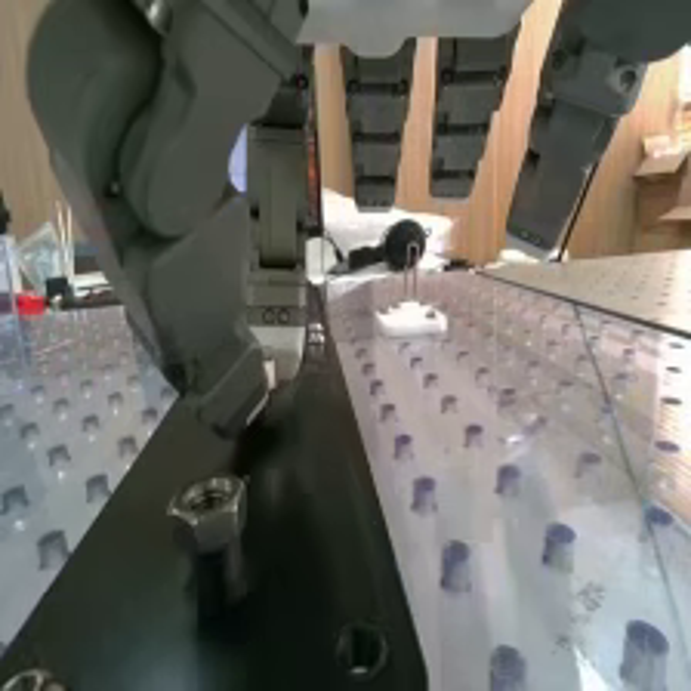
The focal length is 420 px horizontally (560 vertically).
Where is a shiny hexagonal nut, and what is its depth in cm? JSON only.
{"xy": [211, 513], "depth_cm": 7.3}
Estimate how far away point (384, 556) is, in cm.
8.3
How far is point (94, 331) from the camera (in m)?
0.35
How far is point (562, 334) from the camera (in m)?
0.24
